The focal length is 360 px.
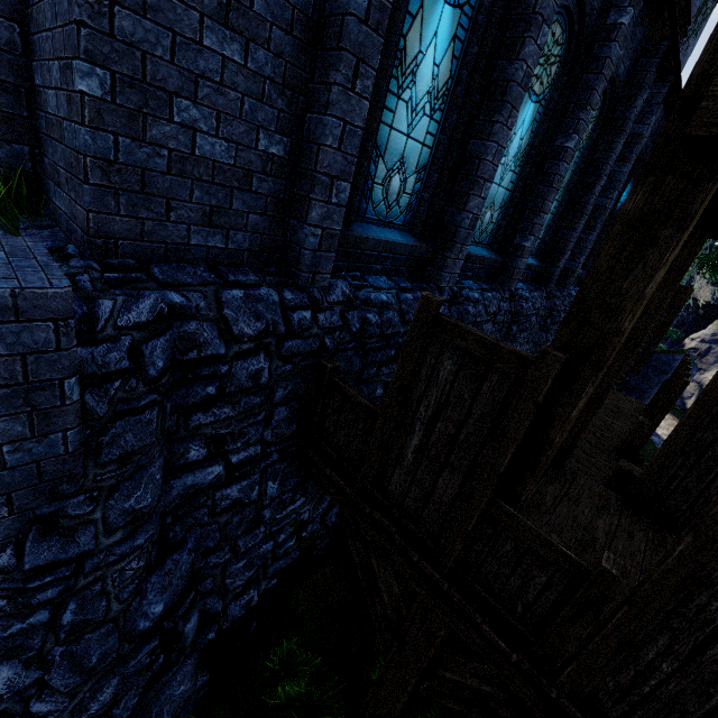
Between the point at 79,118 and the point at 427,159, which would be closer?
the point at 79,118

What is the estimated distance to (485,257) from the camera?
7270 mm

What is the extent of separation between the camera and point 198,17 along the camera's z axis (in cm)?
263

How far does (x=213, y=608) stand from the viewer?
4.06 meters

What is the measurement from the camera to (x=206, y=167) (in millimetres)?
3131

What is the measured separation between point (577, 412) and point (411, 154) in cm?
405

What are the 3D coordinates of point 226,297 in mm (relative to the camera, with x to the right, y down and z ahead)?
(-1228, -565, 3316)

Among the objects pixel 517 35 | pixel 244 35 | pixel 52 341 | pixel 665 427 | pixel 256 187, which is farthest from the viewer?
pixel 665 427

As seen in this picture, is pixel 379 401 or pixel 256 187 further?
pixel 379 401

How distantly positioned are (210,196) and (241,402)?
6.37 ft

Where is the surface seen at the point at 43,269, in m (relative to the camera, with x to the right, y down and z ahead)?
(-1.80, -0.51, 2.04)

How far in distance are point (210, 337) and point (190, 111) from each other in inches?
71.0

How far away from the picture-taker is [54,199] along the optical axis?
3416 mm

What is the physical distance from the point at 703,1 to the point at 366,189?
27.3 meters

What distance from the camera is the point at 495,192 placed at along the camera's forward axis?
6840 millimetres

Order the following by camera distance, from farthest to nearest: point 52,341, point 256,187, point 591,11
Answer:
point 591,11, point 256,187, point 52,341

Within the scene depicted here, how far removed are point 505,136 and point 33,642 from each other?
7.45 m

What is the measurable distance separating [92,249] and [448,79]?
15.4 feet

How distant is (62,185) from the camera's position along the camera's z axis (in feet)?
10.2

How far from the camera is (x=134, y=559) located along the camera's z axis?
2928 mm

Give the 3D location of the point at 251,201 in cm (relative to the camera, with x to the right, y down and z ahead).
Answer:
(-106, -156, 355)

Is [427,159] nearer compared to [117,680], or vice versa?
[117,680]

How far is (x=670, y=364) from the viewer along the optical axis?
57.9 feet
